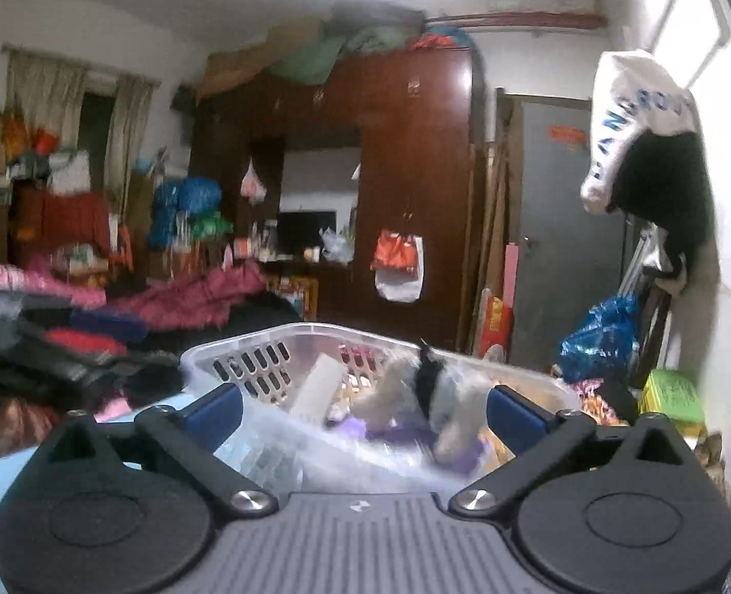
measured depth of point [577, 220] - 88 inches.
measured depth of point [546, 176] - 89 inches.
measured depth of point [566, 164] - 86 inches.
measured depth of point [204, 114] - 124 inches.
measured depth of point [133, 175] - 122 inches.
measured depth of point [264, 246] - 125 inches.
